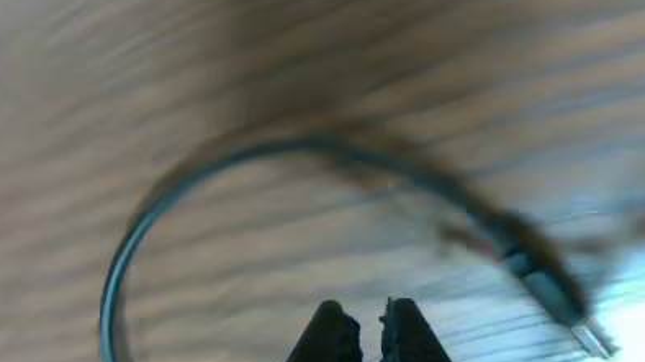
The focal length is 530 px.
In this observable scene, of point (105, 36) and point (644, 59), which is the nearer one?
point (644, 59)

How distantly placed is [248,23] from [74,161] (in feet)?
0.238

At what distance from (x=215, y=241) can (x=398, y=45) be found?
0.080m

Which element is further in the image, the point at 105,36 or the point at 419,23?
the point at 105,36

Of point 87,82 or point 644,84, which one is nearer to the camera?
point 644,84

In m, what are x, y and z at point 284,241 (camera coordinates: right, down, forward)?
(-0.011, 0.017, 0.158)

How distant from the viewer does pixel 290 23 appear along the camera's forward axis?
14.2 cm

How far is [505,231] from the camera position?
0.138m

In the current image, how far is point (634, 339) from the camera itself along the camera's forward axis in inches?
5.33

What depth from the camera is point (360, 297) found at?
15.5cm

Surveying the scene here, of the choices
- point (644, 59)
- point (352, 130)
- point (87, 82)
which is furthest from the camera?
point (87, 82)

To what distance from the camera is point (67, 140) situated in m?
0.171

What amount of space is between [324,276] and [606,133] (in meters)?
0.085

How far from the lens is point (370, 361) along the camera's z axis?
15.8cm

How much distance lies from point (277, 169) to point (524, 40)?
0.075 m

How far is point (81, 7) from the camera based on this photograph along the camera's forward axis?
0.159 metres

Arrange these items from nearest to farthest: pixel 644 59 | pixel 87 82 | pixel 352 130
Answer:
pixel 644 59
pixel 352 130
pixel 87 82

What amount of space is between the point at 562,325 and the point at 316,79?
0.093 m

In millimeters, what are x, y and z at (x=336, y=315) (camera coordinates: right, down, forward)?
(2, 21, 86)

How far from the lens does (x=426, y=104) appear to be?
136 mm

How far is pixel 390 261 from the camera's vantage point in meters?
0.150

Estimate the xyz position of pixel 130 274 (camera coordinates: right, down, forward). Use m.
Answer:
(-0.060, 0.029, 0.176)

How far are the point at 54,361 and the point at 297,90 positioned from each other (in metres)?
0.129
